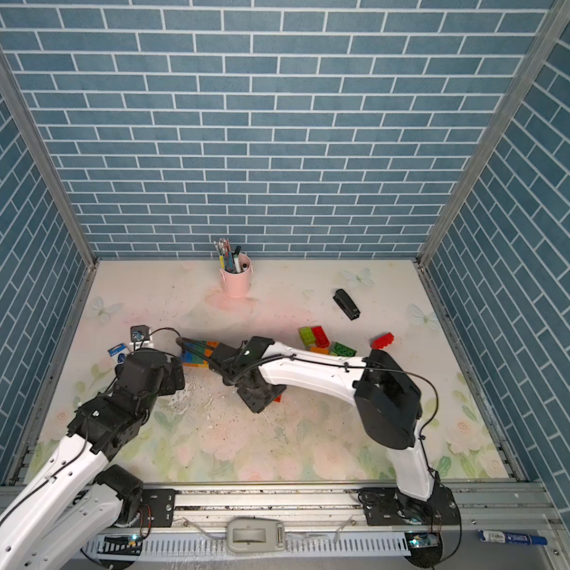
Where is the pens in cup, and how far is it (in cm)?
(233, 265), 106.9 cm
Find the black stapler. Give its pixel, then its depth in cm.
(352, 312), 106.7 cm
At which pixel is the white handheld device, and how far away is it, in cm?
(244, 535), 70.0 cm
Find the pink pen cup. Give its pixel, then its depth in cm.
(236, 284), 108.9 cm
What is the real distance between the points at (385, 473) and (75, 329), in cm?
92.2
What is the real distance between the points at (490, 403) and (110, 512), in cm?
97.3
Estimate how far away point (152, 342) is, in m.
0.69
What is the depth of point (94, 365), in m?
0.98
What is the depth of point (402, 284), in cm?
118.8
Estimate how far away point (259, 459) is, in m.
0.82
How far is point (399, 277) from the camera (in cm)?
121.0
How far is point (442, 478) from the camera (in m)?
0.80
